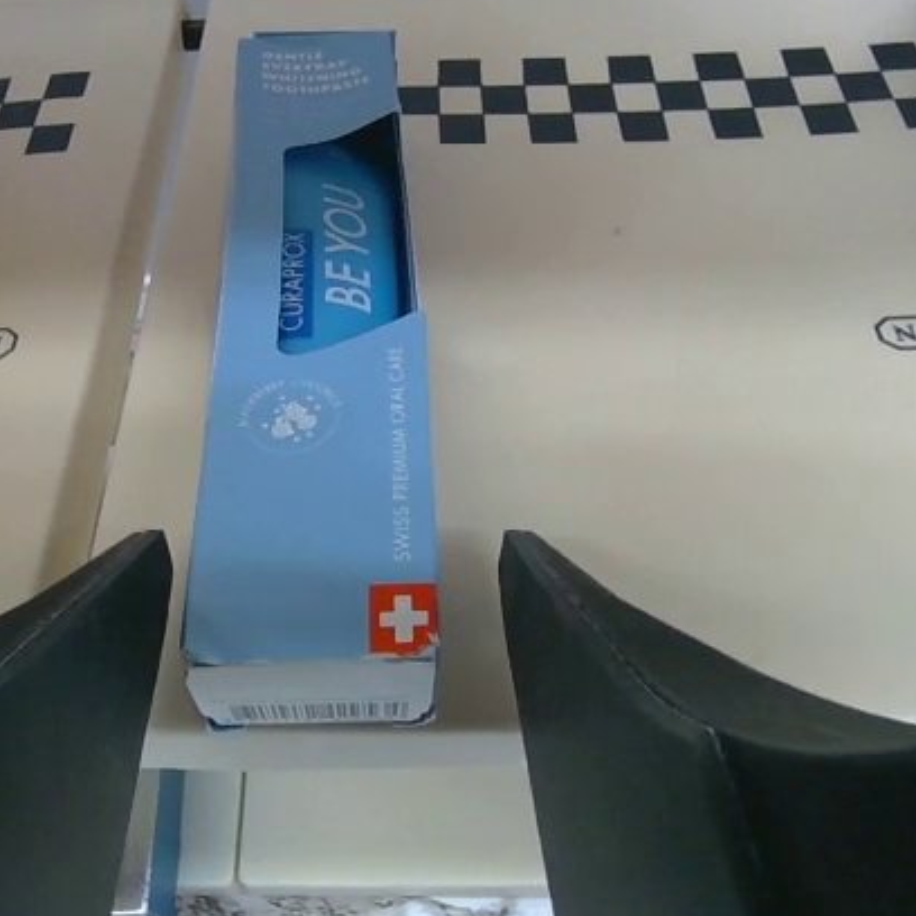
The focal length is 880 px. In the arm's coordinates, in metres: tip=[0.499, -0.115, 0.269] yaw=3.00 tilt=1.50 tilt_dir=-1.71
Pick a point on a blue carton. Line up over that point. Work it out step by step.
Blue carton: pixel (308, 627)
Spot straight below the gripper: (325, 552)
Error right in the picture ≈ -0.001 m
Error up in the picture ≈ -0.020 m
Picture right, in the arm's axes = (cos(yaw), sin(yaw)) = (cos(3.00), sin(3.00)) = (-0.990, 0.141)
Picture up, in the arm's axes = (-sin(yaw), cos(yaw)) = (-0.141, -0.990)
Move = error right × picture right + error up × picture up = -0.001 × (-0.990, 0.141) + (-0.020) × (-0.141, -0.990) = (0.004, 0.020) m
New position = tip + move = (0.499, -0.115) + (0.004, 0.020) = (0.503, -0.095) m
Length of the move = √(0.004² + 0.020²) = 0.02040 m
Lined up to begin with (within 0.02 m)? 0.02040 ≥ 0.02, so no
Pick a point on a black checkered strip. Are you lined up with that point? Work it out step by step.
Black checkered strip: pixel (867, 84)
Spot straight below the gripper: (325, 552)
Error right in the picture ≈ 0.145 m
Error up in the picture ≈ 0.148 m
Picture right, in the arm's axes = (cos(yaw), sin(yaw)) = (cos(3.00), sin(3.00)) = (-0.990, 0.141)
Picture up, in the arm's axes = (-sin(yaw), cos(yaw)) = (-0.141, -0.990)
Move = error right × picture right + error up × picture up = 0.145 × (-0.990, 0.141) + 0.148 × (-0.141, -0.990) = (-0.164, -0.126) m
New position = tip + move = (0.499, -0.115) + (-0.164, -0.126) = (0.335, -0.241) m
Length of the move = √((-0.164)² + (-0.126)²) = 0.207 m
Lined up (within 0.02 m)? 0.207 ≥ 0.02, so no
